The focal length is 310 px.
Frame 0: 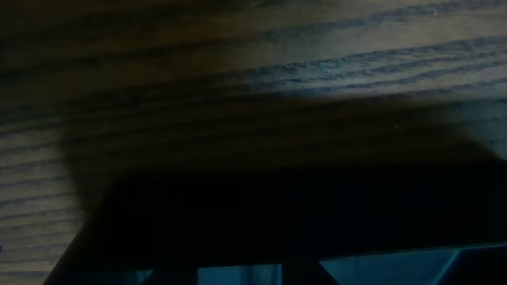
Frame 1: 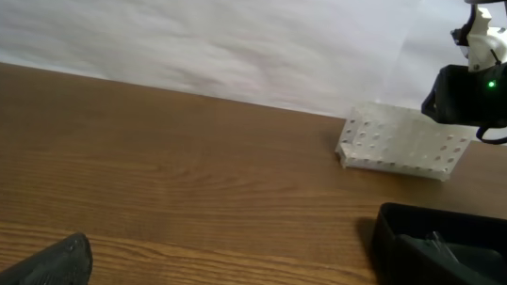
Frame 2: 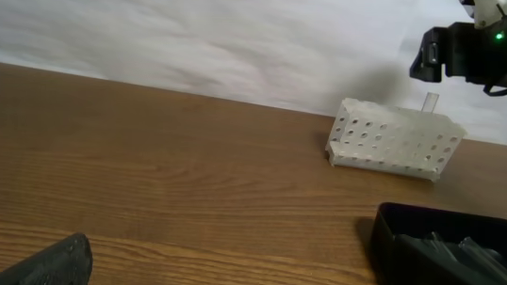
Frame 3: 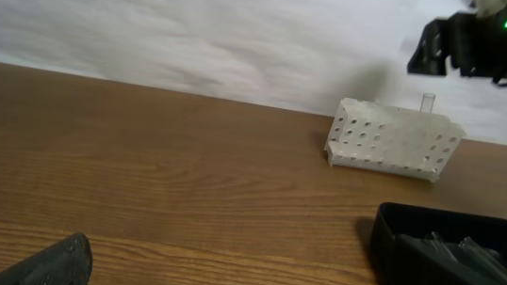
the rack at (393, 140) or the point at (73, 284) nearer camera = The point at (73, 284).
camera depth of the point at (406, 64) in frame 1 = 60.6 centimeters.
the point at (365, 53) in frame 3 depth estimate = 59.4 centimeters.
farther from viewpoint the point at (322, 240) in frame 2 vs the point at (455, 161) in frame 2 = The point at (455, 161) in frame 2.
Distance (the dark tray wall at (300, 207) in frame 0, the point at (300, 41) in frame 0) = 4.9 centimeters.
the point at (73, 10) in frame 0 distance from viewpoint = 7.5 centimeters.
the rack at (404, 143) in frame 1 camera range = 48.1 centimeters.
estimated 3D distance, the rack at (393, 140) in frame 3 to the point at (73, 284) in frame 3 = 47.7 centimeters.
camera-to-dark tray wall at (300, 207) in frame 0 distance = 9.3 centimeters.
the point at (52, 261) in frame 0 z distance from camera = 12.5 centimeters.
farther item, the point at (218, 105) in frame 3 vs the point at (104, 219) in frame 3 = The point at (218, 105) in frame 3.
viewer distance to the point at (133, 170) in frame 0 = 10.5 centimeters.
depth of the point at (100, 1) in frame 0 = 7.5 centimeters.
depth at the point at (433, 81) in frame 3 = 62.4 centimeters.
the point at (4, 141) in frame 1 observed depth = 38.4 centimeters.
